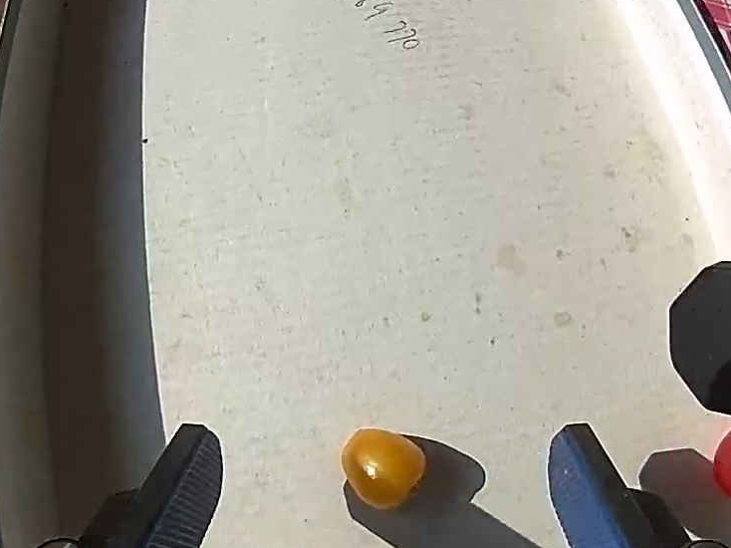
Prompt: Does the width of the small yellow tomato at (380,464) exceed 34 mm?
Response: no

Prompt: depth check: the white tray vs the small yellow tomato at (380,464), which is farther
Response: the white tray

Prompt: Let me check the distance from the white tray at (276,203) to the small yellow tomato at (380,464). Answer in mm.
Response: 77 mm

